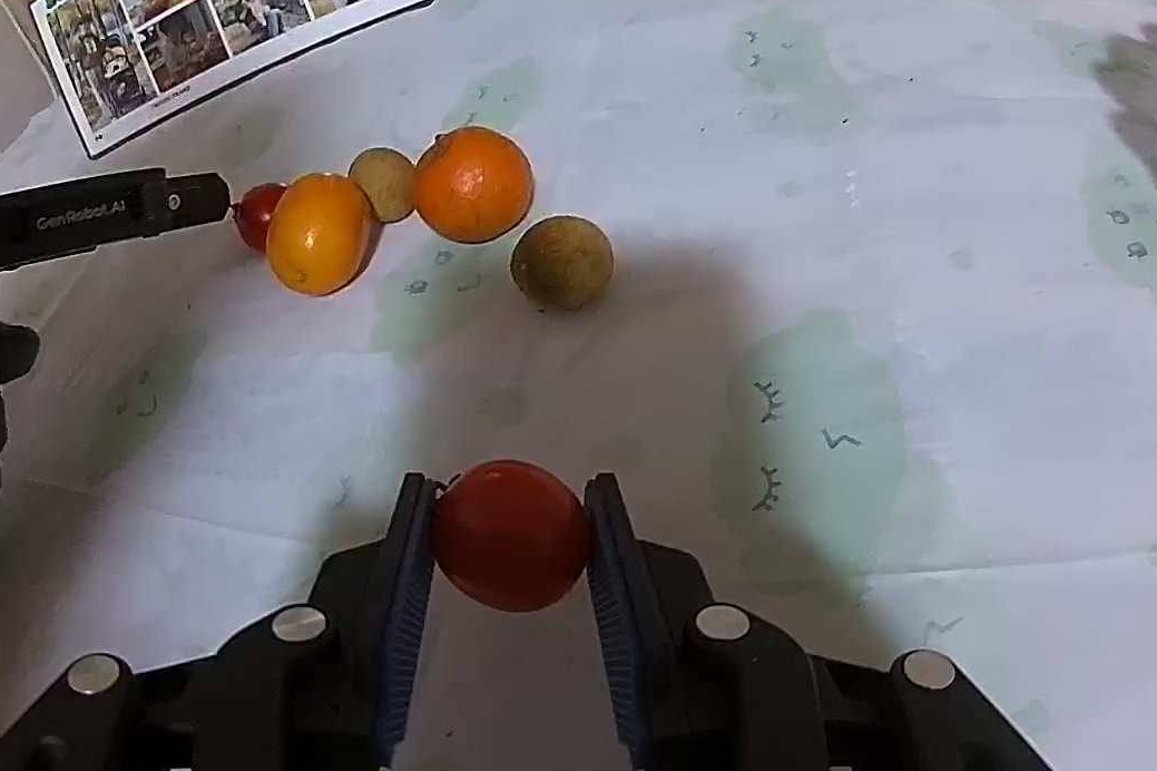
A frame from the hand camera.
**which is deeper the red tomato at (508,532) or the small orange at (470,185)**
small orange

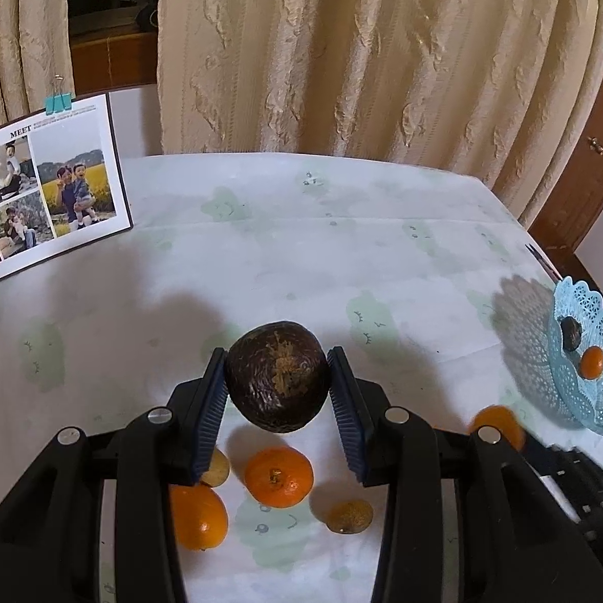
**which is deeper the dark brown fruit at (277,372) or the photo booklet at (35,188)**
photo booklet

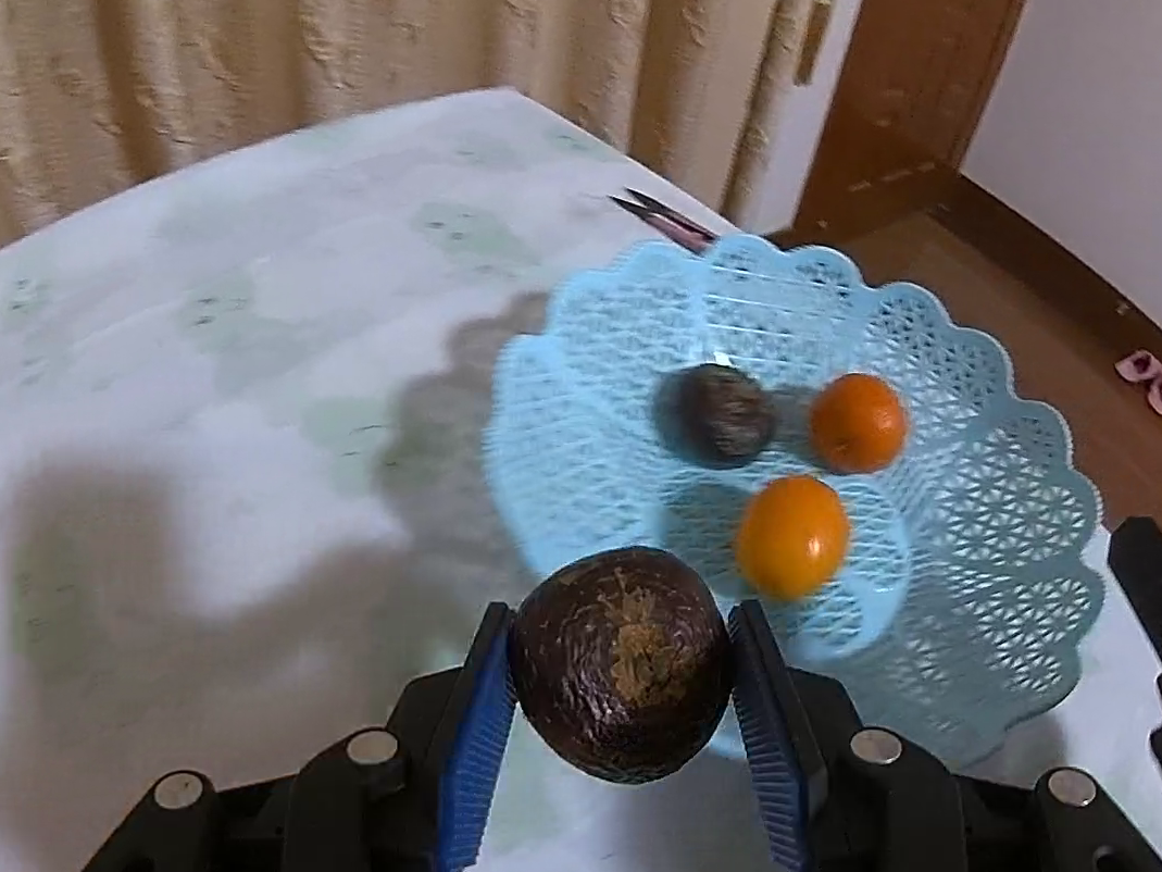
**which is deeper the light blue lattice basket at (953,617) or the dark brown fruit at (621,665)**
light blue lattice basket

